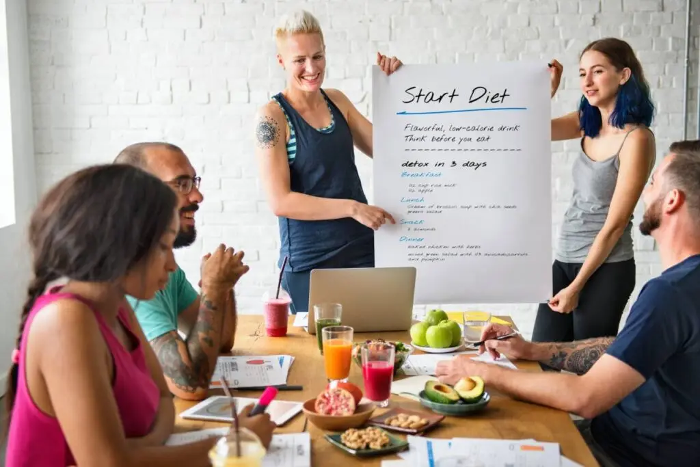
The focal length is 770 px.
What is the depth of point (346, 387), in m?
1.648
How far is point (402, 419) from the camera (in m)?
1.602
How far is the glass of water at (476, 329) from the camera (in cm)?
224.8
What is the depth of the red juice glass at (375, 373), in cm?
174.6
